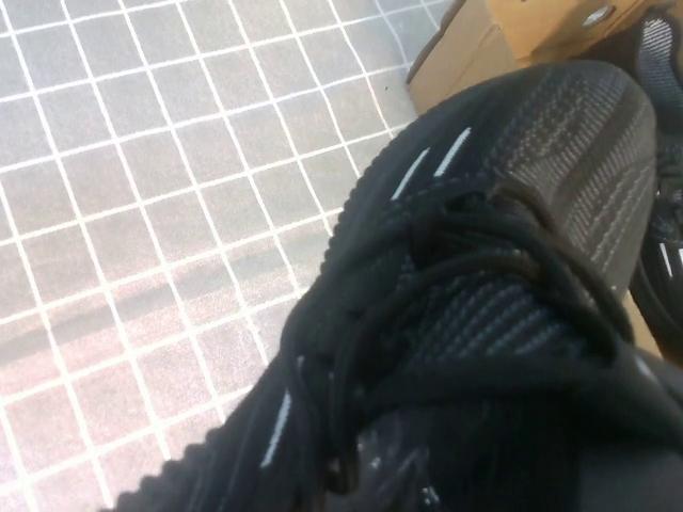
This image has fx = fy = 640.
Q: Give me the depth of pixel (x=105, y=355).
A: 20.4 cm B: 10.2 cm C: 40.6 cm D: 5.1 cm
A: C: 40.6 cm
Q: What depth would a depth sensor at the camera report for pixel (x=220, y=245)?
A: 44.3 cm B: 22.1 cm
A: A: 44.3 cm
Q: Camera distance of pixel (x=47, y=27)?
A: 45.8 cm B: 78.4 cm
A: A: 45.8 cm
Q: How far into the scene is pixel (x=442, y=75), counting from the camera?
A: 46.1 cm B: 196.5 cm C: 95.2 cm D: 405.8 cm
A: A: 46.1 cm
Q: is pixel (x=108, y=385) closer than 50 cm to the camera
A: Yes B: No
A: A: Yes
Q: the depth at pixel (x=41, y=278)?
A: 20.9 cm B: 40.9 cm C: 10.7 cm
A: B: 40.9 cm
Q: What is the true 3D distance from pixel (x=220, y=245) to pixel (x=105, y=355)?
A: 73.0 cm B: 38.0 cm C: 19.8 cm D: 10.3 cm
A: D: 10.3 cm
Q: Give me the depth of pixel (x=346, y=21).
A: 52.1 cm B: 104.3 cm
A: A: 52.1 cm
